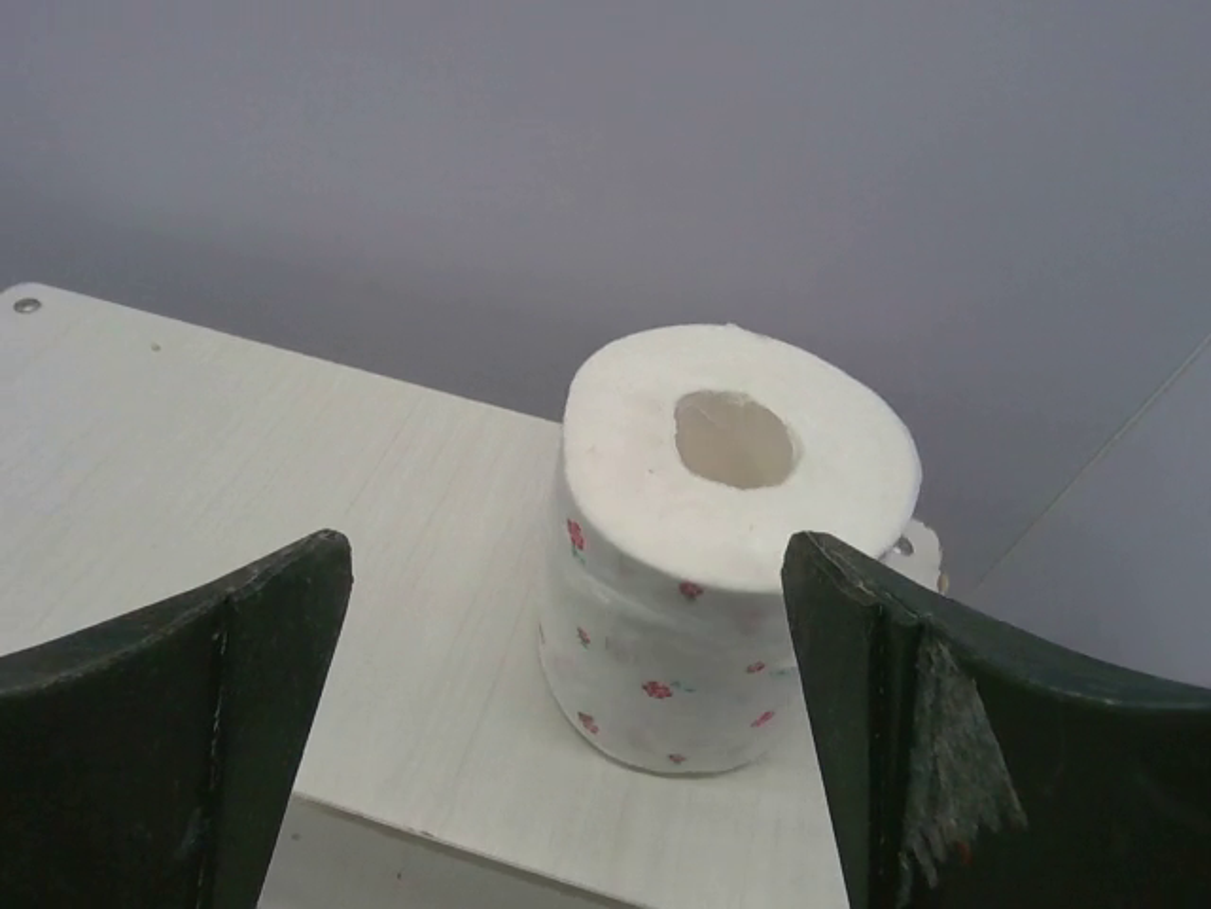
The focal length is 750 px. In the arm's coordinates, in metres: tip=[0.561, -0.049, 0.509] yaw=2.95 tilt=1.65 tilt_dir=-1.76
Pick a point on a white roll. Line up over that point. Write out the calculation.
White roll: pixel (716, 440)
Going straight down, the gripper lands at: (532, 805)
Offset right in the picture ≈ 0.047 m
Offset up in the picture ≈ 0.071 m
Picture right, in the arm's axes = (cos(yaw), sin(yaw)) = (cos(2.95), sin(2.95)) = (-0.982, 0.190)
Picture up, in the arm's axes = (-sin(yaw), cos(yaw)) = (-0.190, -0.982)
Move = offset right × picture right + offset up × picture up = 0.047 × (-0.982, 0.190) + 0.071 × (-0.190, -0.982) = (-0.060, -0.061) m
Target = tip + move = (0.561, -0.049) + (-0.060, -0.061) = (0.501, -0.110) m
Distance to move = √((-0.060)² + (-0.061)²) = 0.086 m
Lined up already (within 0.02 m)? 0.086 ≥ 0.02, so no
